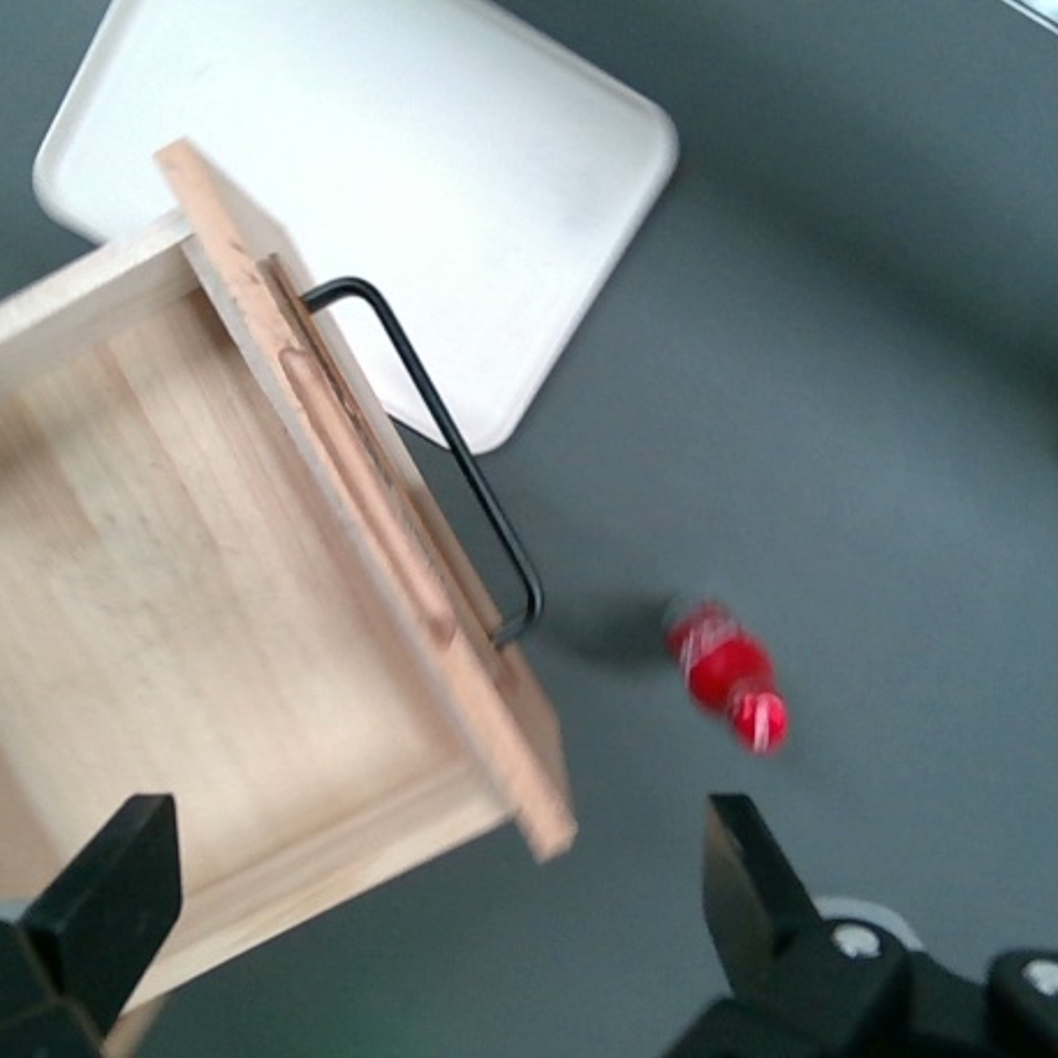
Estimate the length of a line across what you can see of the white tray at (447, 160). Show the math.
Actual span ≈ 39.0 cm
Edge pixels: (105, 16), (598, 287)
Span in pixels = √((598 − 105)² + (287 − 16)²) = 563 px
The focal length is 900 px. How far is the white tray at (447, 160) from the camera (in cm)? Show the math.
Distance = focal length × actual span ÷ span in pixels = 900 × 39.0 ÷ 563 = 62.3 cm
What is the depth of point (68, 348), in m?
0.35
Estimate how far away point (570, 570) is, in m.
0.64
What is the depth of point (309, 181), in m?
0.62
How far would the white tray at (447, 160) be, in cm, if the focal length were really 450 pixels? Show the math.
Distance = focal length × actual span ÷ span in pixels = 450 × 39.0 ÷ 563 = 31.2 cm
